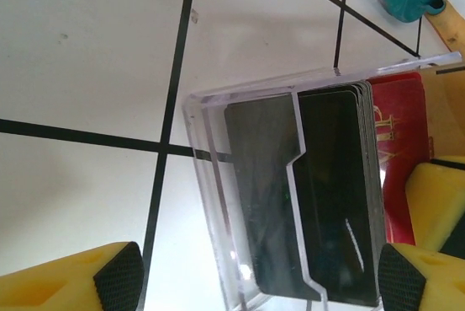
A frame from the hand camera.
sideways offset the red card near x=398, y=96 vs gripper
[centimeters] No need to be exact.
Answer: It's 6 centimeters right.
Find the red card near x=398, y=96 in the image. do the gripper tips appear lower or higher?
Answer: The gripper tips are lower in the image.
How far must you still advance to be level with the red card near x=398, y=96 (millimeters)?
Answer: About 62 millimeters along the axis.
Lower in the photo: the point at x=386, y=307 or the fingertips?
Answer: In the photo, the point at x=386, y=307 appears lower than the fingertips.
